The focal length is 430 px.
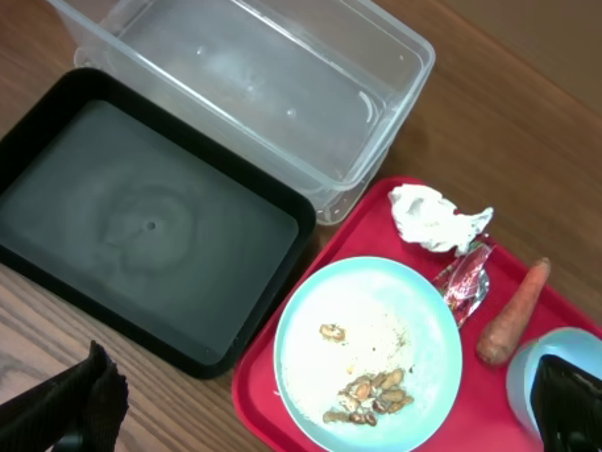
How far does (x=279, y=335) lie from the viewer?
0.394 m

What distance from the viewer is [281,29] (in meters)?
0.499

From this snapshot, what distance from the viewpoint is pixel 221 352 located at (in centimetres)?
39.9

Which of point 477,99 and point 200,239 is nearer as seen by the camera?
point 200,239

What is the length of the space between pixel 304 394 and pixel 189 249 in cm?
17.4

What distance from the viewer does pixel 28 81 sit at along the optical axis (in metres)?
0.441

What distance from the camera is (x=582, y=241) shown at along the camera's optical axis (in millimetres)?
498

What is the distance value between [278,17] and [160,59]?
0.142 meters

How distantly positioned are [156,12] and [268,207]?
0.257 m

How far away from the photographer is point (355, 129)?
0.482 meters

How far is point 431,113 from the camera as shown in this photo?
0.511 metres

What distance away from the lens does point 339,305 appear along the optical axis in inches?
16.44

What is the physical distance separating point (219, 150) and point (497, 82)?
1.226 ft

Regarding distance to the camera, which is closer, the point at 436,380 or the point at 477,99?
the point at 436,380

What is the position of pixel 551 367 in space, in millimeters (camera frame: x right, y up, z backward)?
(52, -29, -85)

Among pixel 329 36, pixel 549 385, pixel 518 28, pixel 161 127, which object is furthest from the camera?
pixel 518 28

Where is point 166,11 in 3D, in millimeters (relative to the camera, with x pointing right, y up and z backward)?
(-150, 241, -488)

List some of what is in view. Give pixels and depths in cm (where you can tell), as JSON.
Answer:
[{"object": "red serving tray", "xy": [261, 399], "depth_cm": 39.2}, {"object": "white plate", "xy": [366, 357], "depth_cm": 40.6}, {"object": "black tray", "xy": [132, 226], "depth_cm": 41.7}, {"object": "clear tub", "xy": [262, 79]}]
